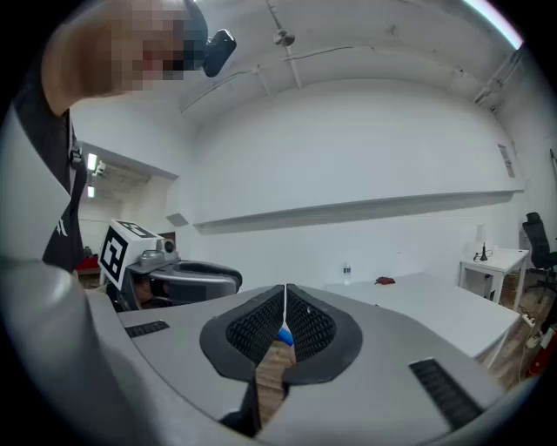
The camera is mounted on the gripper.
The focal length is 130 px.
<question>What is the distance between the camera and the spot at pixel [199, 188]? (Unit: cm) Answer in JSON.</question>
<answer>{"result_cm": 144.9}</answer>
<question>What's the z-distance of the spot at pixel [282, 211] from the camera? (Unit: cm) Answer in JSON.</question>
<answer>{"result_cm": 111.8}</answer>
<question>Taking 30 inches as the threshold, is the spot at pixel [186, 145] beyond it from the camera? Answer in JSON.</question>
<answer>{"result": true}</answer>
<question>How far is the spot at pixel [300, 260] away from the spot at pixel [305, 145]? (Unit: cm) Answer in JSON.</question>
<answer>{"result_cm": 103.3}</answer>
